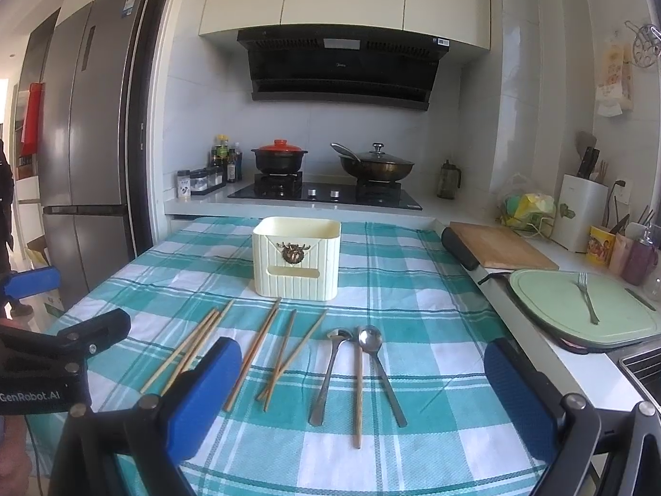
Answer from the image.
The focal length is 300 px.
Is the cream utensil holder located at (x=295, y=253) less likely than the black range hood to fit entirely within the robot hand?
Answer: No.
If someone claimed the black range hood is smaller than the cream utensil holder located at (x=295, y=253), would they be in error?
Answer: Yes.
